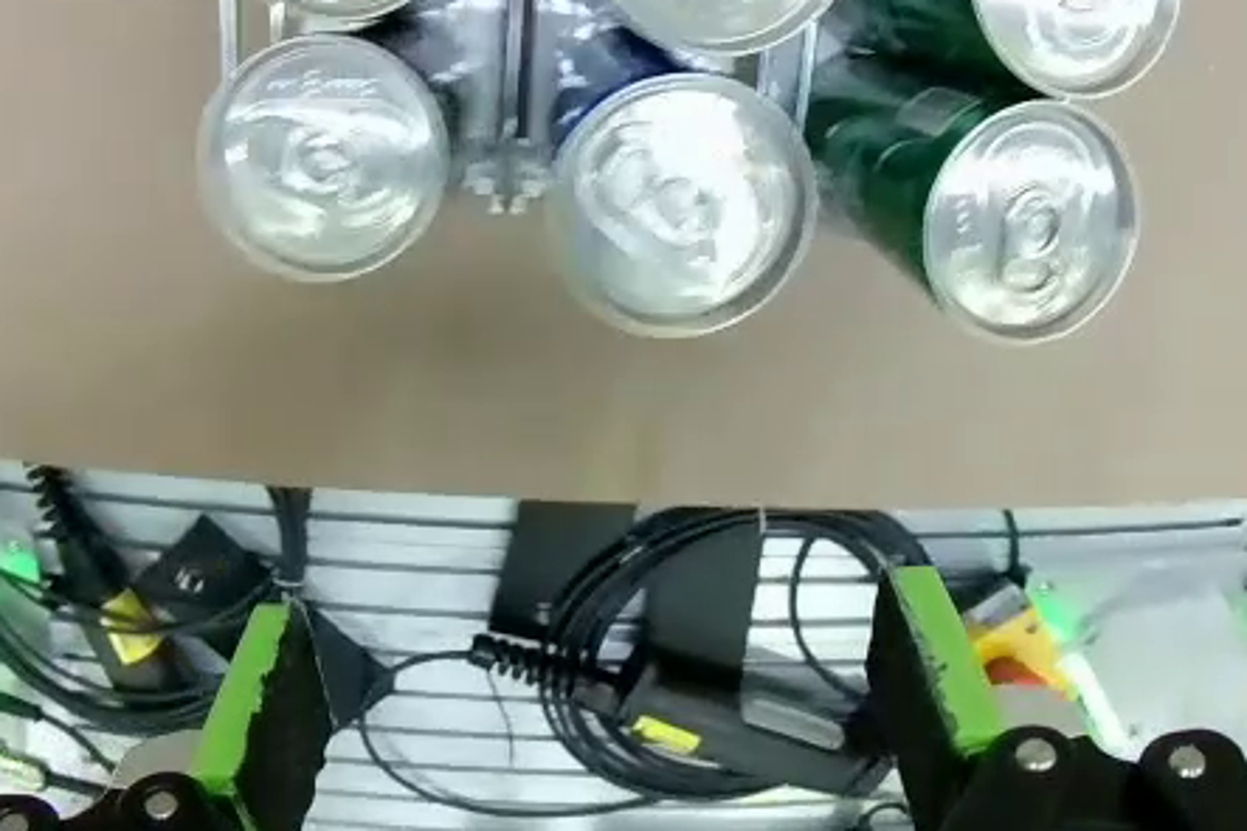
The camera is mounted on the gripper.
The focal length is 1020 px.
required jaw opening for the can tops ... 5.1 centimeters.
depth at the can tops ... 19.1 centimeters.
